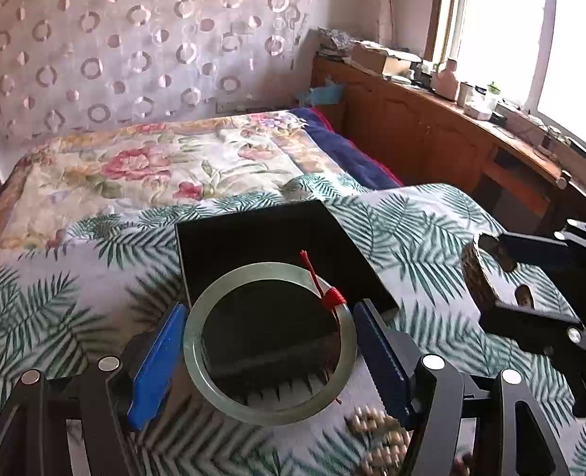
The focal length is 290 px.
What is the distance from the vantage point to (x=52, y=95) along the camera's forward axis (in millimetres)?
1210

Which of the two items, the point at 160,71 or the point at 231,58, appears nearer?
the point at 160,71

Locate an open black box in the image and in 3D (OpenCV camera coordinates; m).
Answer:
[263, 230], at (-0.025, -0.007, 0.246)

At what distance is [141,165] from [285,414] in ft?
3.314

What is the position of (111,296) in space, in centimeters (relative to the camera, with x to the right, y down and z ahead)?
(-15.7, 5.2, 21.7)

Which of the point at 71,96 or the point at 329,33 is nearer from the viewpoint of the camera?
the point at 71,96

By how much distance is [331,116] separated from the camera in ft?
5.835

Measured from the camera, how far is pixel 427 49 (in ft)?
4.869

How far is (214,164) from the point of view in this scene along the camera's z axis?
95.6 centimetres

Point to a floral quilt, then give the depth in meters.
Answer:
(158, 163), 0.923 meters

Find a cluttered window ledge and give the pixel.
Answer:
(486, 106)

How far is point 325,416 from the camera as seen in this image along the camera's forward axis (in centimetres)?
17.3

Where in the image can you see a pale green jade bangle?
(196, 325)

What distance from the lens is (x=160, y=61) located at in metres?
1.472

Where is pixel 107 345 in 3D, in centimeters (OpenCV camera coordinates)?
(-14.3, 8.5, 18.3)

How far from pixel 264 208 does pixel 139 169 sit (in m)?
0.832

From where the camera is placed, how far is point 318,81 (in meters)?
1.968

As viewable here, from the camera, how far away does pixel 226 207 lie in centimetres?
75.4

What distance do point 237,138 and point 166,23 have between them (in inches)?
42.40

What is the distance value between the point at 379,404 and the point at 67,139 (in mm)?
1406
